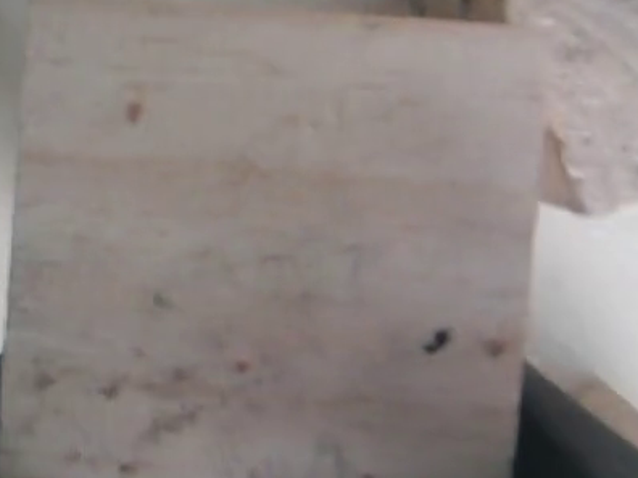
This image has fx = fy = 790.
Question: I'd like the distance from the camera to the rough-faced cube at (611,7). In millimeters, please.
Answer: Approx. 113 millimeters.

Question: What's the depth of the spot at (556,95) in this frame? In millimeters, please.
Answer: Approx. 116 millimeters.

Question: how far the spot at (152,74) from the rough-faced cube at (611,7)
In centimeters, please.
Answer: Approx. 6.7 centimeters.

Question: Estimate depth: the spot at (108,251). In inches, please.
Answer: Approx. 3.3 inches.

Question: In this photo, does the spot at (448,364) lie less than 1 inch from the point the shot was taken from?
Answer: No.

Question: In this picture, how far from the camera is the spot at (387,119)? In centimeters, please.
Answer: Approx. 8.4 centimeters.

